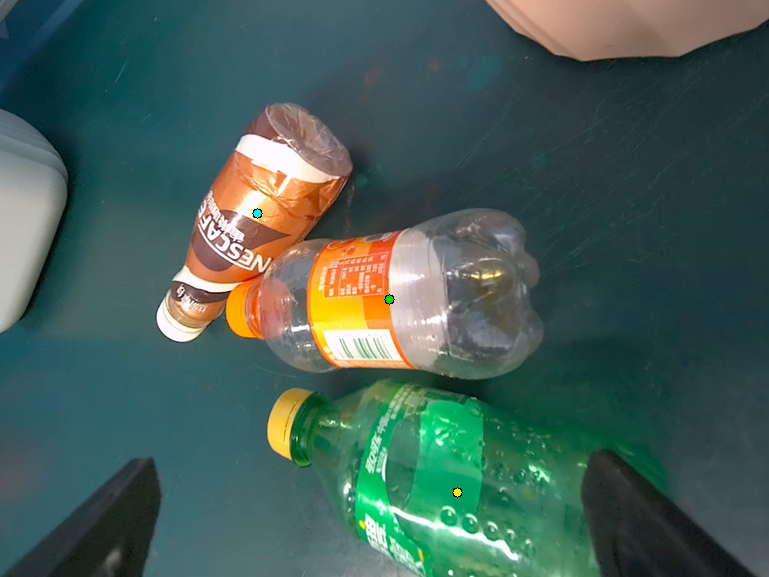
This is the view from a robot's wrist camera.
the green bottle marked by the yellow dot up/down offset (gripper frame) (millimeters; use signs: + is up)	-50
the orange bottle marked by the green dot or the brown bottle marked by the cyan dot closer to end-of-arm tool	orange bottle
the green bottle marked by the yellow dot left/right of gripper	right
